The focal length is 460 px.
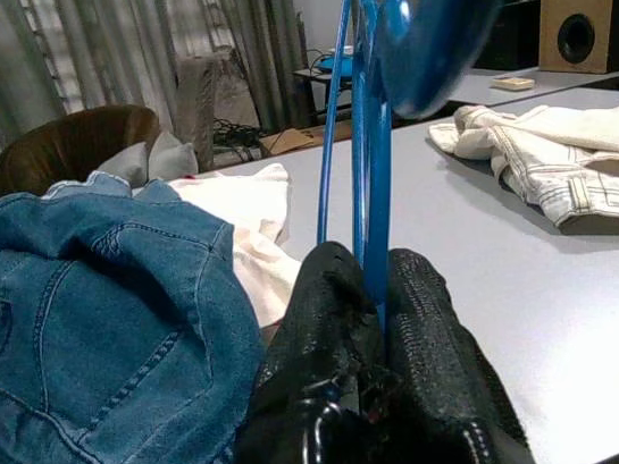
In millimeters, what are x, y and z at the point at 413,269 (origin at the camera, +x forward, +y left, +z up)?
(82, -19, -7)

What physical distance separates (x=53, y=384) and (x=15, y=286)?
0.299 ft

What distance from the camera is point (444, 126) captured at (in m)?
0.75

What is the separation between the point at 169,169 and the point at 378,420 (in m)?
1.41

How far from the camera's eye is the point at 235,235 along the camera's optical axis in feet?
1.49

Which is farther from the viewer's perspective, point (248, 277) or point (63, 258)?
point (248, 277)

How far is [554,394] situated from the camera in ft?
0.84

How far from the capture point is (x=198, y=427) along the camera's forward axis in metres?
0.20

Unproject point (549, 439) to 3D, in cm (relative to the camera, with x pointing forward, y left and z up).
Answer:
(23.1, -12.2, -10.5)

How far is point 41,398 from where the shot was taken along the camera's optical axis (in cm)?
27.0

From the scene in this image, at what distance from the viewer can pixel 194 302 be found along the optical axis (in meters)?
0.24

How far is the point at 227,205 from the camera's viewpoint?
0.57 metres

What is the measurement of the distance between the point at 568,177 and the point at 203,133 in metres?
1.17

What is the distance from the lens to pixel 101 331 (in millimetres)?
294

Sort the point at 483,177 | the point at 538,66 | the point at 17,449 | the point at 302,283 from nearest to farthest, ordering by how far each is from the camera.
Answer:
the point at 302,283 < the point at 17,449 < the point at 483,177 < the point at 538,66

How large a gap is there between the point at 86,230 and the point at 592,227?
0.42 meters

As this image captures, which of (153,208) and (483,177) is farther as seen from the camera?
(483,177)

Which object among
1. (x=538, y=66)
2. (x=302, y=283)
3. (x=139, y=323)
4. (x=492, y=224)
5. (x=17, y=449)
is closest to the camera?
(x=302, y=283)

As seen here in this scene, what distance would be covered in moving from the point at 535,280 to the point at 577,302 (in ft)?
0.12

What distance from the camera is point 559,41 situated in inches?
41.82

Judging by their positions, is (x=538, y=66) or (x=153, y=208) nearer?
(x=153, y=208)

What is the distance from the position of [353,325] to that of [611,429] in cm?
23.4

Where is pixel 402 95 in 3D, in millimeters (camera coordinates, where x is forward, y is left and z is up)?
(60, -12, 18)
